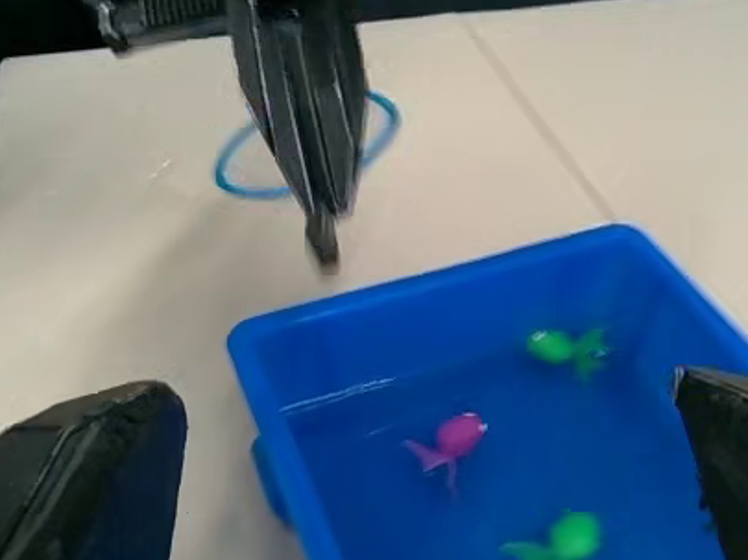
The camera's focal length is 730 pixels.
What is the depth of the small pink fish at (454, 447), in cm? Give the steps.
Physical size ~ 3.4 cm
Opposite edges: (426, 470), (484, 425)
Size in the image = sqrt((484 - 426)**2 + (470 - 425)**2) = 73 px
Distance from the camera = focal length * physical size / size in the image = 730 * 3.4 / 73 = 34.0 cm
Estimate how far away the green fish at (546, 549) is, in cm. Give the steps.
Physical size ~ 3.3 cm
Opposite edges: (507, 543), (587, 557)
Size in the image = sqrt((587 - 507)**2 + (557 - 543)**2) = 81 px
Distance from the camera = focal length * physical size / size in the image = 730 * 3.3 / 81 = 29.7 cm
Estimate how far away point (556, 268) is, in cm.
32.6
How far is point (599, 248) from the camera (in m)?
0.327
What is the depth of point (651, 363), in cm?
35.1
